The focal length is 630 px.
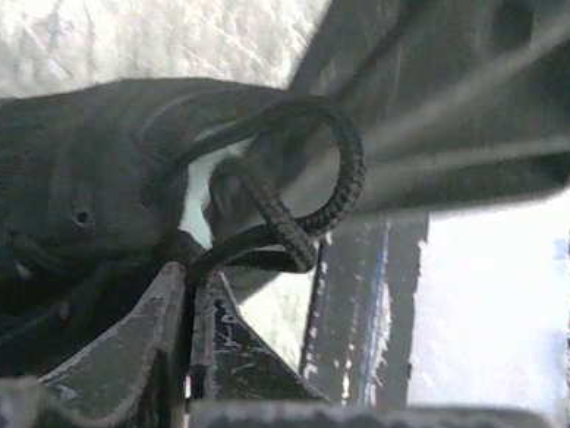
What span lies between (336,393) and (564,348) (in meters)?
0.478

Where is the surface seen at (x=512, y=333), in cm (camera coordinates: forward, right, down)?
(62.9, 21.5, 11.4)

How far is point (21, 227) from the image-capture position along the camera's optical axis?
136mm

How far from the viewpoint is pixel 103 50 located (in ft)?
0.882

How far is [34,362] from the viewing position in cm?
13.6

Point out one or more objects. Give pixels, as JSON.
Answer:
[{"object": "thin black lace", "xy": [352, 167]}]

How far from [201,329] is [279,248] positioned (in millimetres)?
34

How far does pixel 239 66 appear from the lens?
341 mm

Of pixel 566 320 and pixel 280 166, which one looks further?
pixel 566 320

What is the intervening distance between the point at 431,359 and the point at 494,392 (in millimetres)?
130

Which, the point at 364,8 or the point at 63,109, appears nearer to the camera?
the point at 364,8

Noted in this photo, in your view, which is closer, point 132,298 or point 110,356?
point 110,356

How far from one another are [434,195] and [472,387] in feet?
1.439

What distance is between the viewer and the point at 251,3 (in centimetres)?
35.4

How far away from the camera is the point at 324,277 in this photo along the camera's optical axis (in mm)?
388

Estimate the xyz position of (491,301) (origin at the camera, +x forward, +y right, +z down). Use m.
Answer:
(0.595, 0.185, 0.079)

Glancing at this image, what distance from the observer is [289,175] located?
0.127 metres

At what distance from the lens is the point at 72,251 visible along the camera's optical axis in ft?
0.455
